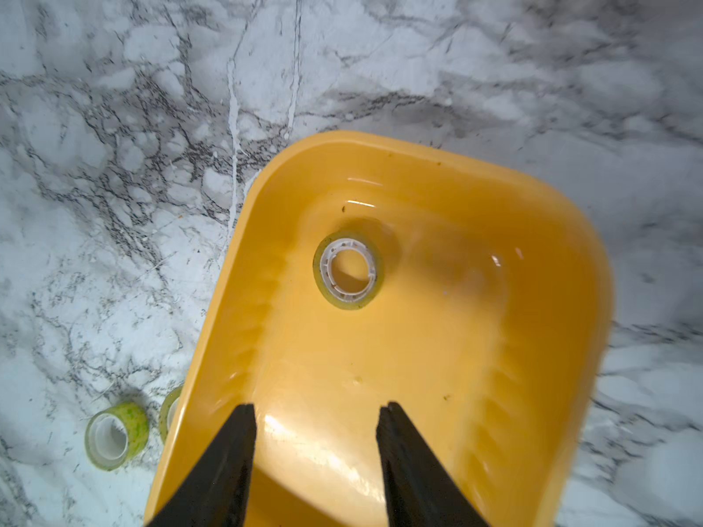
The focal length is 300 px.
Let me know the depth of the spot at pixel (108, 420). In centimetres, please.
Around 21 cm.

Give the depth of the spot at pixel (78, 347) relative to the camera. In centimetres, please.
I'd say 22 cm.

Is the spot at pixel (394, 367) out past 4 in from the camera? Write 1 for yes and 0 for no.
1

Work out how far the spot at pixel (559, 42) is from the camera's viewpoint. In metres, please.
Close to 0.20 m.

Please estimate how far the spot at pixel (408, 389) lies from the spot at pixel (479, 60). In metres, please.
Straight line: 0.21 m.

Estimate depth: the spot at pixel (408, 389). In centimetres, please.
Looks like 19 cm.

